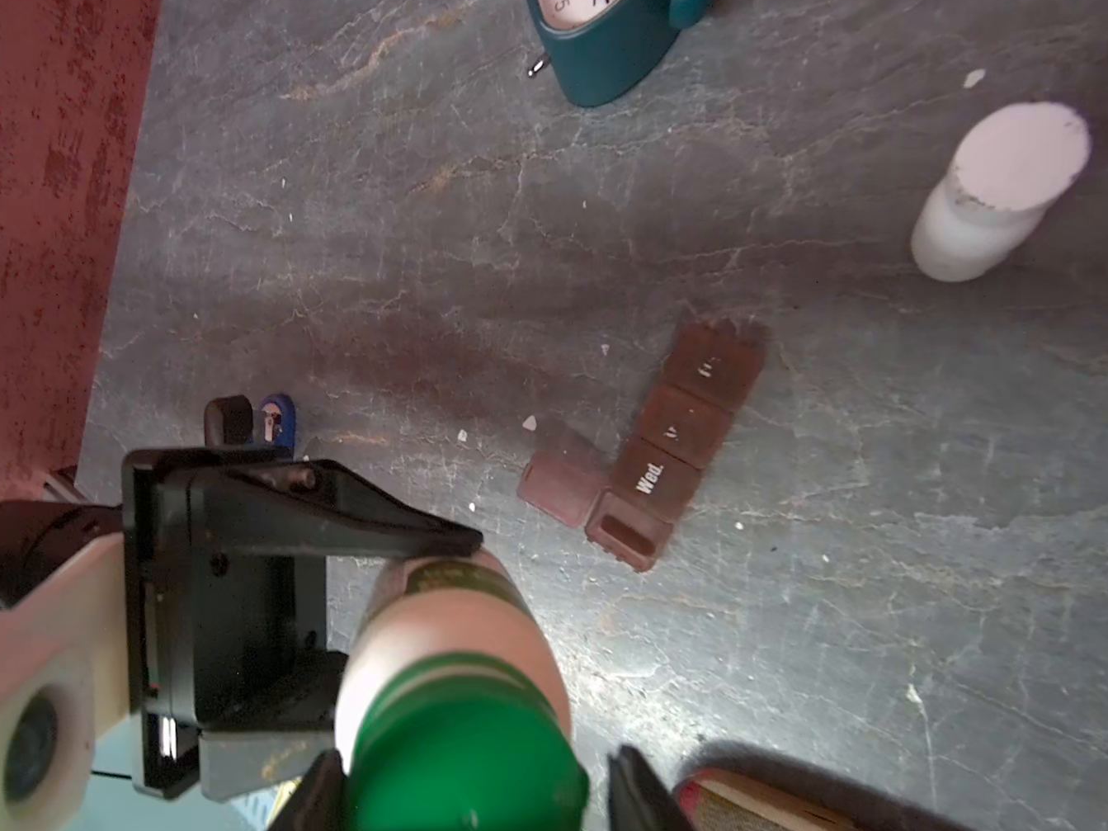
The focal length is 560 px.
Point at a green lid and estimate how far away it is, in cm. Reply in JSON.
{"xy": [468, 780], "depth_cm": 8.4}
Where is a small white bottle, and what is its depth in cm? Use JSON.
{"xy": [1023, 150], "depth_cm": 17.1}
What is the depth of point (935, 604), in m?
0.239
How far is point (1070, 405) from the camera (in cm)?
21.8
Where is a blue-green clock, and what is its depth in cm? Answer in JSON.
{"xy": [605, 30], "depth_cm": 26.4}
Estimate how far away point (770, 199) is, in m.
0.272
